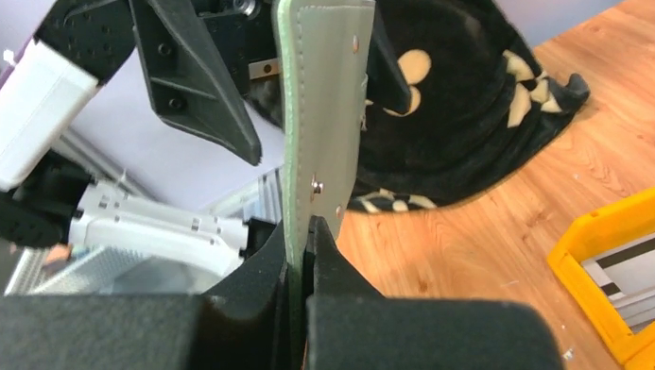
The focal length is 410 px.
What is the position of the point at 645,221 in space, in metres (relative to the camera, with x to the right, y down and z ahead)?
(0.327, 0.037, 0.421)

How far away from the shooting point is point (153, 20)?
19.4 cm

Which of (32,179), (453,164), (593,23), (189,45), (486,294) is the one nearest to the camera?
(189,45)

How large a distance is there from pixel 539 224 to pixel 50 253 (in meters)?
1.030

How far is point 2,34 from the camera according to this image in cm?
59.4

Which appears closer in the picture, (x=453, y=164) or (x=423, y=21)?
(x=423, y=21)

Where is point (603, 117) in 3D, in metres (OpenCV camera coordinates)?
(0.386, -0.095, 0.566)

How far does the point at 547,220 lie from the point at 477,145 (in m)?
0.128

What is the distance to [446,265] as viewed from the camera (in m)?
0.539

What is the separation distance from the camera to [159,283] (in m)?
0.793

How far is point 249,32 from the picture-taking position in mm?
241

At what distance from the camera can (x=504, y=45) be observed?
0.562 m

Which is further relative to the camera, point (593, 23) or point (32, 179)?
point (593, 23)

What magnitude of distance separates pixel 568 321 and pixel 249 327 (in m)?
0.485

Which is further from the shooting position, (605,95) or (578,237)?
(605,95)

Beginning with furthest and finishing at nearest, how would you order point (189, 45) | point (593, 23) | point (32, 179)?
point (593, 23), point (32, 179), point (189, 45)

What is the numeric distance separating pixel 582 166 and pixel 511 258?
16.1 centimetres

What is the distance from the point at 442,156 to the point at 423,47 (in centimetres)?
15.1

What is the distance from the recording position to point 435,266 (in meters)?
0.546

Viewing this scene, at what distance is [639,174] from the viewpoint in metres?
0.495

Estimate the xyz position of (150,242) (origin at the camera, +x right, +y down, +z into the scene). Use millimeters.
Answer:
(-204, 66, 469)

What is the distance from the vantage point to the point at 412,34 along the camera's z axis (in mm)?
468

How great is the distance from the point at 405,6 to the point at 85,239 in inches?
17.40
